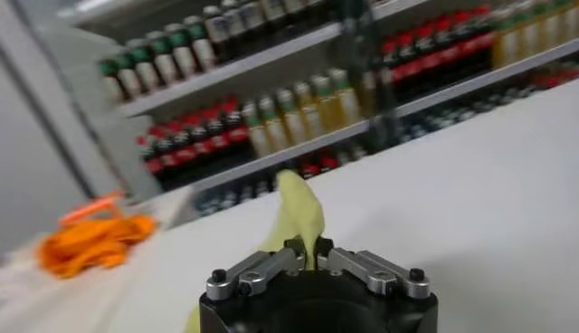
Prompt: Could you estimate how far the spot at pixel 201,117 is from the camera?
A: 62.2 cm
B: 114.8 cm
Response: B

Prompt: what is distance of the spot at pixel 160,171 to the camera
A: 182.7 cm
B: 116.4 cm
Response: B

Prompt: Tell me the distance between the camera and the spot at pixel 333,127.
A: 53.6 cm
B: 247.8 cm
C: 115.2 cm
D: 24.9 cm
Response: C

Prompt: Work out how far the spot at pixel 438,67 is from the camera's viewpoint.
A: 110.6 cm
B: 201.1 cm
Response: A

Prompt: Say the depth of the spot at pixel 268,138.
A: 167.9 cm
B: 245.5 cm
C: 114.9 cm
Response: C

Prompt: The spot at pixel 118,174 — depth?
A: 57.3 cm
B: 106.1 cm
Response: B

